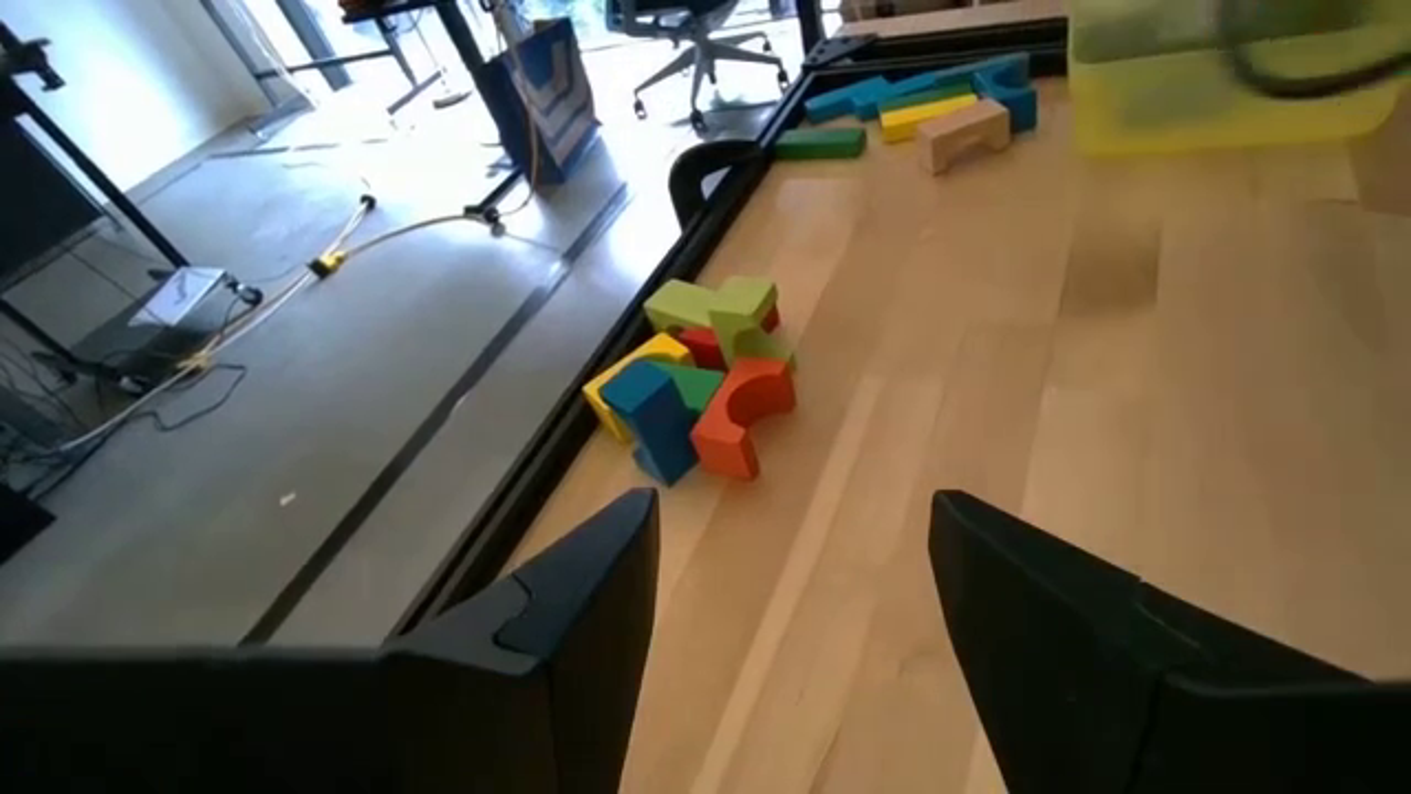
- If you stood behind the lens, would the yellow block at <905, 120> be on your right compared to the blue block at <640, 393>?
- Yes.
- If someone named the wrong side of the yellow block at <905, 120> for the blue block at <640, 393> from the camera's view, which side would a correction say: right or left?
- Left.
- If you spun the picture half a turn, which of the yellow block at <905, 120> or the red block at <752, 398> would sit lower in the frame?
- The yellow block.
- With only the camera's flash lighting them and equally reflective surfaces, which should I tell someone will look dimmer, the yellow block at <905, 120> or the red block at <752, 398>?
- The yellow block.
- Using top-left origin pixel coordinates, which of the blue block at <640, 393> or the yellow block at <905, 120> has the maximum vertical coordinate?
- The blue block.
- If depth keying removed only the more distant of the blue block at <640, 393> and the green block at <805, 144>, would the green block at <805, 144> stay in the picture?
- No.
